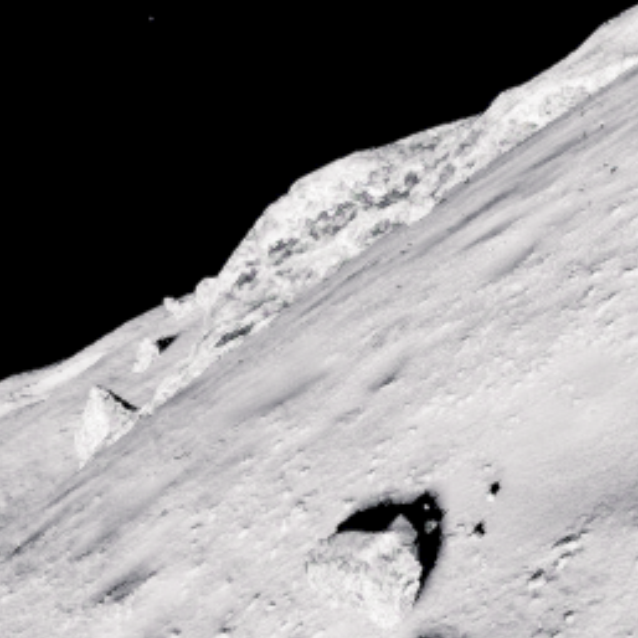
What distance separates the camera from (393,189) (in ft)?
47.0

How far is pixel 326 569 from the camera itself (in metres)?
3.83

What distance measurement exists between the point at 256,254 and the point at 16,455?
62278 millimetres

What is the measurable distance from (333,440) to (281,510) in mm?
641

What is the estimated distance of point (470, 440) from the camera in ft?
14.9

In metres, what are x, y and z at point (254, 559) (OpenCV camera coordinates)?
(-0.38, 1.39, 4.95)

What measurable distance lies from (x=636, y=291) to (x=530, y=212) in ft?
8.23

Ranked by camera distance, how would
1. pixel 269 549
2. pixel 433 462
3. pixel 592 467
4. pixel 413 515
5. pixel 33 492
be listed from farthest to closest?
pixel 33 492
pixel 269 549
pixel 433 462
pixel 413 515
pixel 592 467

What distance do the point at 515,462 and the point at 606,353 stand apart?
0.84m

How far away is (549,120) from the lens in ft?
38.4

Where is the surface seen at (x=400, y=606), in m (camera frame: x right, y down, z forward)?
(0.34, 1.18, 3.53)

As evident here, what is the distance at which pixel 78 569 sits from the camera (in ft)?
21.7

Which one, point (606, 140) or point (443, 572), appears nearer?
point (443, 572)

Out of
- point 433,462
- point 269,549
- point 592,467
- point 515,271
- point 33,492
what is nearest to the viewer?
point 592,467

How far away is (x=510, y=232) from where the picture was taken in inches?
273

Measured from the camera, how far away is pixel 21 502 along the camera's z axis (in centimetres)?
5865

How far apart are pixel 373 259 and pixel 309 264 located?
132 inches

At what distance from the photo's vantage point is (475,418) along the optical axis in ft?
15.5

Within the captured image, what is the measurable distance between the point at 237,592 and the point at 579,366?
7.59ft

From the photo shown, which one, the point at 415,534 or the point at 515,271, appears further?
the point at 515,271

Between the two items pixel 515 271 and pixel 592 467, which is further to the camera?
pixel 515 271

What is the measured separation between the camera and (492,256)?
21.0 ft

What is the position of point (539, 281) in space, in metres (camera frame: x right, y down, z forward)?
(1.58, -0.29, 5.69)
